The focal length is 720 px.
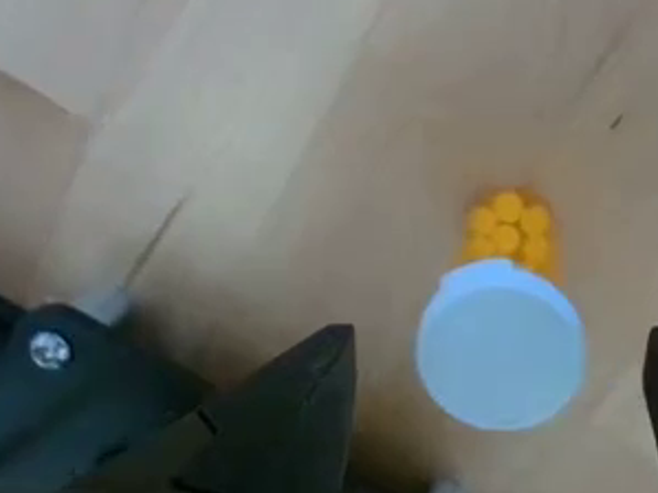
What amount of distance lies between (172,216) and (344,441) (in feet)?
0.321

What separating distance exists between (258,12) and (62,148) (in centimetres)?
6.3

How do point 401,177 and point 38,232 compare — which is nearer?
point 401,177

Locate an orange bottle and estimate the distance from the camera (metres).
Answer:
(500, 337), 0.109 metres

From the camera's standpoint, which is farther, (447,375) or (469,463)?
(469,463)

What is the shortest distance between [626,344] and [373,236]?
6.8 cm

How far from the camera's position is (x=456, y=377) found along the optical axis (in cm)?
11.3

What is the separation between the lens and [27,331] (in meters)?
0.179

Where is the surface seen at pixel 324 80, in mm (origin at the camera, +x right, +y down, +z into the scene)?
(0, -38, 164)

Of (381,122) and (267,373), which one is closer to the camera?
(267,373)

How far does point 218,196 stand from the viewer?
18.2 centimetres

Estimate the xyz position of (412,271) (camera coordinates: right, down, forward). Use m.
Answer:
(0.021, 0.006, 0.175)

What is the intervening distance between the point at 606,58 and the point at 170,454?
0.121 metres

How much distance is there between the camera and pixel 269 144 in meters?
0.173

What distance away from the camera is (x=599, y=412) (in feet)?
0.579

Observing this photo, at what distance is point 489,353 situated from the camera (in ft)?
0.360

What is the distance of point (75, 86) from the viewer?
0.181 meters

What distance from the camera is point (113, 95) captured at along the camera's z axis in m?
0.179
